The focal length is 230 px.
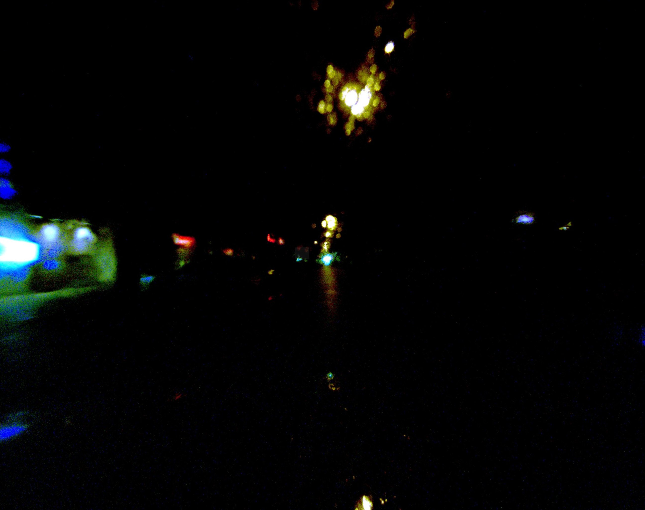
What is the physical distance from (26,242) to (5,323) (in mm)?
5128

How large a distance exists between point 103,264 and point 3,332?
6941 mm

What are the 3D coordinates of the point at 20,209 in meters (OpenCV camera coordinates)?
(-10.61, -1.57, 8.04)

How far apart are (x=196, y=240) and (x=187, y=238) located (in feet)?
3.86

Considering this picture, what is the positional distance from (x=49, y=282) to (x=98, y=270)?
1.90 metres

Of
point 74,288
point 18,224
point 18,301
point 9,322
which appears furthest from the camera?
point 74,288

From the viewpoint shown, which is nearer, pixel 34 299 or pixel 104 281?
pixel 34 299

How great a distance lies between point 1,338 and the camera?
4.45 metres

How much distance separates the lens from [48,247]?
8.76 m

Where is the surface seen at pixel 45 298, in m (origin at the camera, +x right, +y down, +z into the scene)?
(-9.95, 1.57, 8.18)

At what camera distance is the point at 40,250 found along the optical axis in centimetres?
854

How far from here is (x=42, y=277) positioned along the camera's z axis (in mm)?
8559

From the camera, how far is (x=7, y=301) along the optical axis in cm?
767

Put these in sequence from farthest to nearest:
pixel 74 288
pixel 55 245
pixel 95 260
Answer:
pixel 95 260 → pixel 74 288 → pixel 55 245

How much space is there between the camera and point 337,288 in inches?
469

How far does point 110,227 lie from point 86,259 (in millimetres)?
1704

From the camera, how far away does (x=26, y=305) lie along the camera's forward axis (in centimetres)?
717

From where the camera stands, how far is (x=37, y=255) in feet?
28.0

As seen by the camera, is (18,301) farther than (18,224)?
No

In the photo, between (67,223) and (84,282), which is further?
(84,282)

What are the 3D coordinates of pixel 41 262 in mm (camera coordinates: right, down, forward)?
(-10520, 307, 8568)

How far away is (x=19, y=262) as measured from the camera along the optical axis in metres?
8.10

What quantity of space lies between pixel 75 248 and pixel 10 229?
1855 mm
